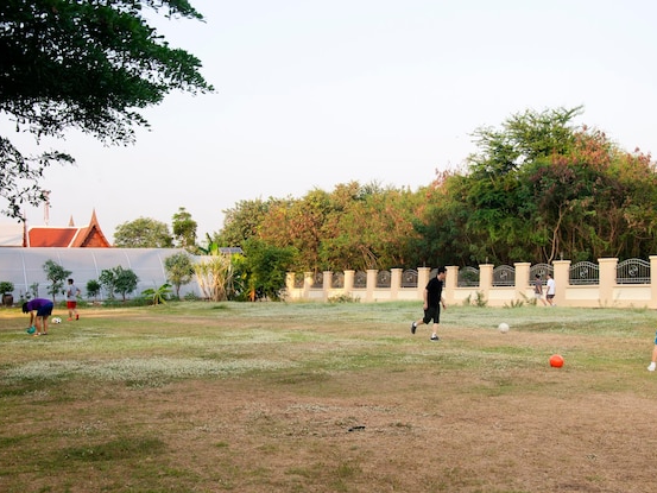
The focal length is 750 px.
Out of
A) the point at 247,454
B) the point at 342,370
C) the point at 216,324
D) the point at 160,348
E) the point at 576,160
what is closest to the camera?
the point at 247,454

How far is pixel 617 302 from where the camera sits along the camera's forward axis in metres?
32.3

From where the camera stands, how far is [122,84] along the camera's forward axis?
27.7 feet

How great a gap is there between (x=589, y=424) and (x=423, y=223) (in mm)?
40972

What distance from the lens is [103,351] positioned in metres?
17.2

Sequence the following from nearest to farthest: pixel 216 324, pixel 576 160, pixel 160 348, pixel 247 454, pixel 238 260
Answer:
pixel 247 454
pixel 160 348
pixel 216 324
pixel 576 160
pixel 238 260

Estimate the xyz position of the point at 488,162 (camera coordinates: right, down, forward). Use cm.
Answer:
(956, -503, 4445)

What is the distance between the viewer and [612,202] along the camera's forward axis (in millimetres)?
38656

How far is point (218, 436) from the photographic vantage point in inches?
309

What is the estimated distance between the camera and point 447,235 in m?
46.6

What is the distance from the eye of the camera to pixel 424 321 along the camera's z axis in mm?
20166

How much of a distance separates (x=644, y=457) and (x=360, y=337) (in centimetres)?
1406

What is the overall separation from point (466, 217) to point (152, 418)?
3802cm

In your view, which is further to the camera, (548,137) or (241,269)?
(241,269)

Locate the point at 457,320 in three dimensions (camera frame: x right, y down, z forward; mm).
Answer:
(4892, 2783, 28179)

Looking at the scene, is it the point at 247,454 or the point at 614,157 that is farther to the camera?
the point at 614,157

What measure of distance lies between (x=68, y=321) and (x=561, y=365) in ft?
76.9

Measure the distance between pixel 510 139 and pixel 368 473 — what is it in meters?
40.3

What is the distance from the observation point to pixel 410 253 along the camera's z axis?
51.3 m

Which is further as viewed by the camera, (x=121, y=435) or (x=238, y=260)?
(x=238, y=260)

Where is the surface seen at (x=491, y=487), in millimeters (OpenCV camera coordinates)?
(1299, 1925, 5950)

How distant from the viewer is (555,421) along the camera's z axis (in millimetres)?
8617

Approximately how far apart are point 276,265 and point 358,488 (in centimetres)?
4963
